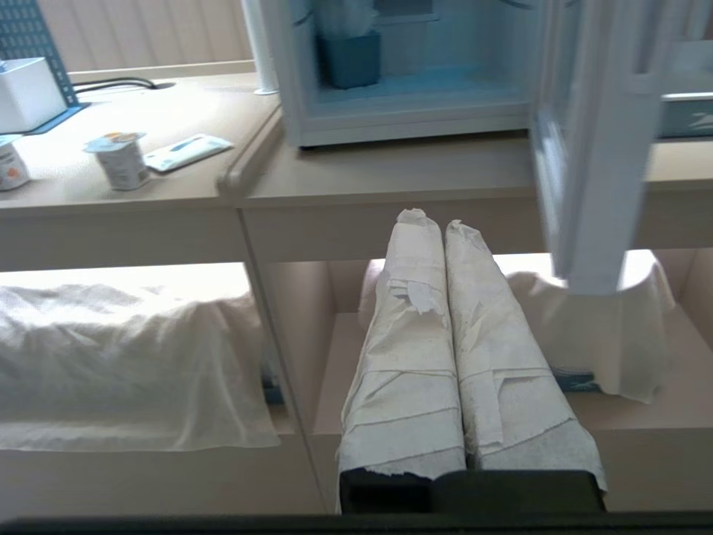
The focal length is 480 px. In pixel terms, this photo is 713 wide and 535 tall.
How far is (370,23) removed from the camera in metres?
0.734

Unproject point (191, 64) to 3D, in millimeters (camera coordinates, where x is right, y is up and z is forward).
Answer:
(-398, 494, 1217)

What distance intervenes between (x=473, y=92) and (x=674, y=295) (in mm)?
738

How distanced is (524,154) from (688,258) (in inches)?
24.98

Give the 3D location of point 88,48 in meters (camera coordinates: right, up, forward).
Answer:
(-0.639, 0.525, 1.221)

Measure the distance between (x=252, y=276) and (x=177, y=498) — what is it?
637mm

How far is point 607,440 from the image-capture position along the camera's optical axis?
0.844m

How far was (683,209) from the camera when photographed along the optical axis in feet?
1.849

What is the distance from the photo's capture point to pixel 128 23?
1179 millimetres

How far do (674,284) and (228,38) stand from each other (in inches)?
46.73

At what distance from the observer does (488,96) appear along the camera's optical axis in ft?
2.240

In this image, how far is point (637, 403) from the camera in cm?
86.1

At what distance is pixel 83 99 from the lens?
1106 millimetres

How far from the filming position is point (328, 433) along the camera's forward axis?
2.944 ft

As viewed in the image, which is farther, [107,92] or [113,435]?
[107,92]

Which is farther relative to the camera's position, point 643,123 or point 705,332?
point 705,332

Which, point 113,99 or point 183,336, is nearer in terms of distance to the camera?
point 183,336
